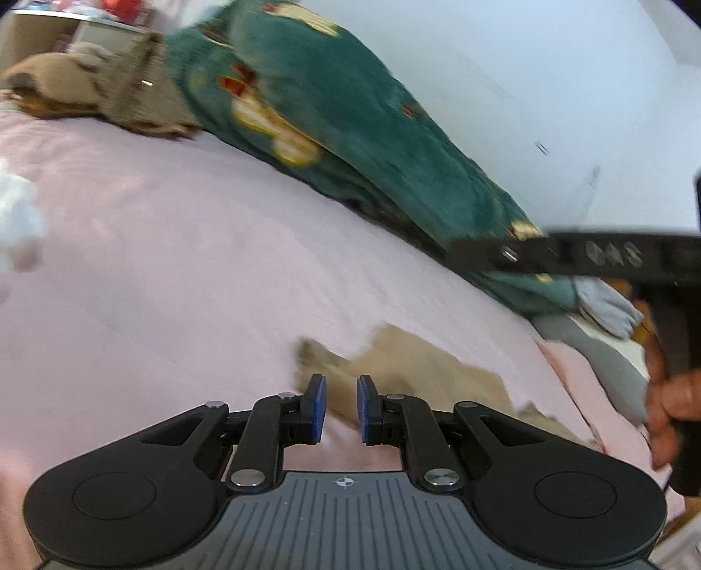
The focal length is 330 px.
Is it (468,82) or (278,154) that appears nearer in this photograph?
(278,154)

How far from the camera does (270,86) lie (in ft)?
1.786

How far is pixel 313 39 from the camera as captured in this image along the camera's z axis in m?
0.540

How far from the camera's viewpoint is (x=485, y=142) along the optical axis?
4.126 ft

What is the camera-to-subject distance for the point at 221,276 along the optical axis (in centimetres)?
22.3

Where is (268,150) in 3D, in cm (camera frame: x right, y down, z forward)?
(-16.7, -33.4, 62.7)

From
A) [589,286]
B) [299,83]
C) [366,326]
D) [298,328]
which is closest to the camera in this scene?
[298,328]

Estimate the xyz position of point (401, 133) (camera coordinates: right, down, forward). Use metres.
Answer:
(0.117, -0.389, 0.652)

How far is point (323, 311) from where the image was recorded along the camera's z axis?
0.869ft

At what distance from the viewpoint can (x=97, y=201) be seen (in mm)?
193

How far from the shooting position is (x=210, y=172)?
1.278 ft

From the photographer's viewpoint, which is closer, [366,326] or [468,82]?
[366,326]

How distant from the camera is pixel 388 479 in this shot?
0.204ft

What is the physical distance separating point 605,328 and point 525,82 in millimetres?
1116

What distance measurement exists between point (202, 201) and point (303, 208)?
0.198 metres

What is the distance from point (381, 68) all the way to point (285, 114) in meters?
0.344

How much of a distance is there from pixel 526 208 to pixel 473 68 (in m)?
0.738

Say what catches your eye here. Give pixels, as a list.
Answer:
- tan garment [420, 373]
